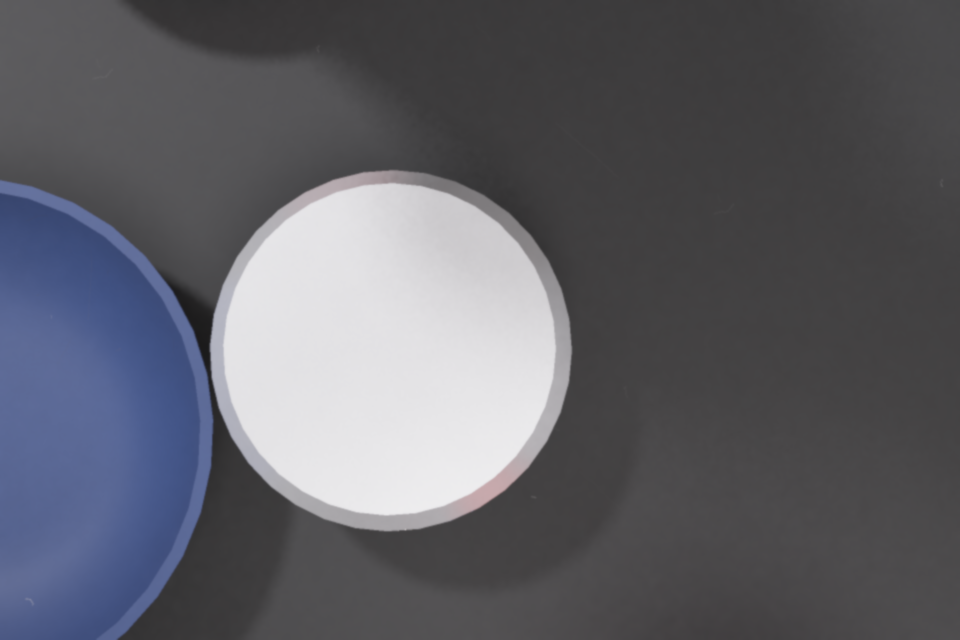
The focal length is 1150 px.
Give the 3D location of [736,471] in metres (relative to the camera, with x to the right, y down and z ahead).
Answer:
(0.067, 0.039, 0.298)

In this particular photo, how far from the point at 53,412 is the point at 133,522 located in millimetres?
36

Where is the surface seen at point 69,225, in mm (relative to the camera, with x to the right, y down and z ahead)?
(-101, -23, 282)

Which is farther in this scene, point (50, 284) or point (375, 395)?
point (50, 284)

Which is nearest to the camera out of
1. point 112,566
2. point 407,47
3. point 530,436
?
point 530,436

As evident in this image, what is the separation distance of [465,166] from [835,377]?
0.112 metres

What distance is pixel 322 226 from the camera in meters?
0.268

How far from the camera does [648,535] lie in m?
0.296

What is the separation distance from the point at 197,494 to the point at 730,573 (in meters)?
0.136

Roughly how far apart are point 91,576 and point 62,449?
0.110 ft

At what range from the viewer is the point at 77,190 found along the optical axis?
0.305 m

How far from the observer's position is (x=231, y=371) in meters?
0.265

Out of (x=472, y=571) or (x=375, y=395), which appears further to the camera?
(x=472, y=571)

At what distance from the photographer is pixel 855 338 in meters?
0.301

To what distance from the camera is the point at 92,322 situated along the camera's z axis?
0.970ft

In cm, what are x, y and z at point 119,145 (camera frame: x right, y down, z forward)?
(-9.6, -4.7, 30.6)

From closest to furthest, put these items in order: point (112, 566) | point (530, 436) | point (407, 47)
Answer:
point (530, 436) < point (112, 566) < point (407, 47)

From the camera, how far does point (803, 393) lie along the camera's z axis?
0.982 feet

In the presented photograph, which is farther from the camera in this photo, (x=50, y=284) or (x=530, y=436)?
(x=50, y=284)

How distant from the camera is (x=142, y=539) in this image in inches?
11.16

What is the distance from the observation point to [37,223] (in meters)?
0.285

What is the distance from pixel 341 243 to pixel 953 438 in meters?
0.166

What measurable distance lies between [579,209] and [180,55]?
11.5 centimetres
